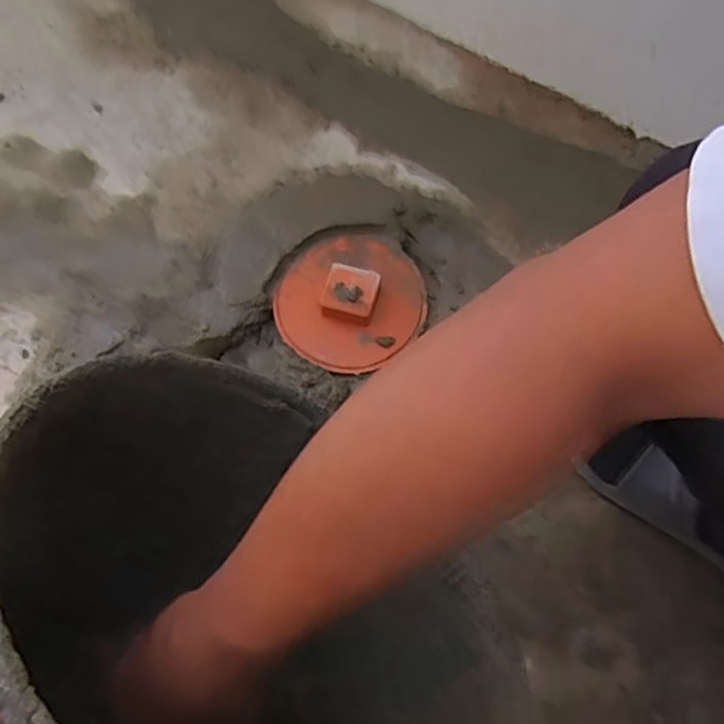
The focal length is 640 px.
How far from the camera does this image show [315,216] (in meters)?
0.76

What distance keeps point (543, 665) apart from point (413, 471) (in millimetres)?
444

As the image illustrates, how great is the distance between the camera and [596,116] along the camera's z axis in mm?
808

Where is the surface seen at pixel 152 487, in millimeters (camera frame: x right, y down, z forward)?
(-153, 91, 469)

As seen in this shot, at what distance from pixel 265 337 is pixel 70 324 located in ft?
0.71

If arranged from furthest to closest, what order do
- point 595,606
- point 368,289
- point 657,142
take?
point 657,142, point 368,289, point 595,606

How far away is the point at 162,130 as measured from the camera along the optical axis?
80.9cm

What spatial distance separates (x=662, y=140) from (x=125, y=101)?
0.67 meters

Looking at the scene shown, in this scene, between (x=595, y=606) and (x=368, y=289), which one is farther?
(x=368, y=289)

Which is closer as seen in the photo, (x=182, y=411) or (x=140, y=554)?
(x=182, y=411)

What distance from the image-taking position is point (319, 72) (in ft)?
2.89

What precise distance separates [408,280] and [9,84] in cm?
59.2

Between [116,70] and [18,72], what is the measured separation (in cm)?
13.0

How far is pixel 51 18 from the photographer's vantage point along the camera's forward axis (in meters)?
0.89

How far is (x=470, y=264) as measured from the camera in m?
0.75

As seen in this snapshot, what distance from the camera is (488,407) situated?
0.22 meters

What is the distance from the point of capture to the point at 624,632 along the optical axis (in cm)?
59.1

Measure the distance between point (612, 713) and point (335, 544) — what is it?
1.481 ft

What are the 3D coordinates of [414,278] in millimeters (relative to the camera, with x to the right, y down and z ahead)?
(61, -97, 747)

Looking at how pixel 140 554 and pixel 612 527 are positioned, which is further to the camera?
pixel 612 527

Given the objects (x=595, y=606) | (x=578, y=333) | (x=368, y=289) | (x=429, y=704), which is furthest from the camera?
(x=368, y=289)

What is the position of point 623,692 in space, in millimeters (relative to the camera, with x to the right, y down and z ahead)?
(232, 294, 573)

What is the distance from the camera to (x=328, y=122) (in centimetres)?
80.4
